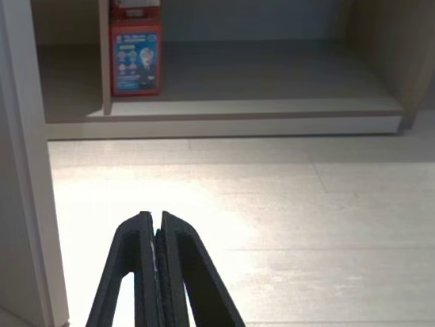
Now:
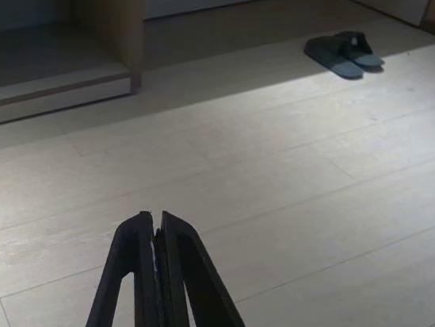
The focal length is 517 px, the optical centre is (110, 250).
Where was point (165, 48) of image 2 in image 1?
out of view
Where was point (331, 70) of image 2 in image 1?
out of view
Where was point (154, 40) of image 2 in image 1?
out of view
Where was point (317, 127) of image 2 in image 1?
out of view
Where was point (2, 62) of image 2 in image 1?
[262, 73]
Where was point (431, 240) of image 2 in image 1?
out of view
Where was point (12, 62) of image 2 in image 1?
[272, 75]
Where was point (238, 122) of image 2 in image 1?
out of view
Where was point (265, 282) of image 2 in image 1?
out of view
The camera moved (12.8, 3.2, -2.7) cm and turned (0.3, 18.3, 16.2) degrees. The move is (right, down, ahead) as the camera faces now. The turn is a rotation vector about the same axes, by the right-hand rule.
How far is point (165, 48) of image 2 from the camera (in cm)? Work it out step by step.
Match in image 1: out of view, so can't triangulate
Estimated depth ~ 183.3 cm
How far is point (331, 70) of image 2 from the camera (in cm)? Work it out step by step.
Match in image 1: out of view, so can't triangulate
Estimated depth ~ 169.6 cm
